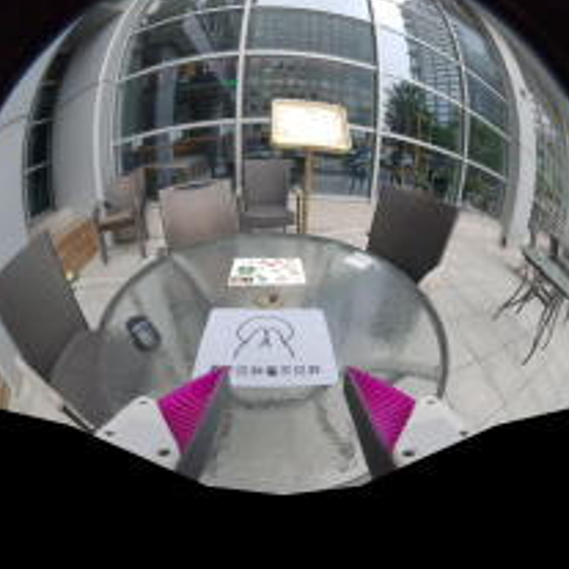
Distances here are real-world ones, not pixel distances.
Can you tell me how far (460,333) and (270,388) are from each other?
1.867 m

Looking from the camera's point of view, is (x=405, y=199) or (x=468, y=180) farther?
(x=468, y=180)

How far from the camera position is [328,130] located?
1.089m

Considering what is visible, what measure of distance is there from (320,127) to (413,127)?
2539 millimetres

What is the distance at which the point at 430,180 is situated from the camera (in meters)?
2.963

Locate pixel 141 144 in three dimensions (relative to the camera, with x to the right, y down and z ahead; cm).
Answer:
(-196.6, -190.4, 242.6)

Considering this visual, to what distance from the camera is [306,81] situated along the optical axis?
2117 mm

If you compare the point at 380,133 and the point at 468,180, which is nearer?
the point at 380,133

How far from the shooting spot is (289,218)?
226.2 centimetres

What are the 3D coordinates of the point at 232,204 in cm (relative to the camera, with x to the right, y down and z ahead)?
(-35.1, -53.4, 153.0)

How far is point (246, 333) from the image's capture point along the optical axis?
0.499 metres

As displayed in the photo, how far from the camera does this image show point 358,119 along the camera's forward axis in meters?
2.431

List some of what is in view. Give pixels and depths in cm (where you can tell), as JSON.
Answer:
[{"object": "box", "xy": [265, 273], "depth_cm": 71.3}, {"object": "mouse", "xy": [144, 331], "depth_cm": 44.2}, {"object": "round glass table", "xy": [388, 314]}, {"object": "white mat", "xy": [270, 344], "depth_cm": 47.6}]

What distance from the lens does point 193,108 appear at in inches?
89.25

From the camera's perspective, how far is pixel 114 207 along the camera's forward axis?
2.372 m

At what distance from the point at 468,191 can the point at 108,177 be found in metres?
5.635

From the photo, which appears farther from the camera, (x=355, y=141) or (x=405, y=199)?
(x=355, y=141)

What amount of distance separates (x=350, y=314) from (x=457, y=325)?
5.572ft
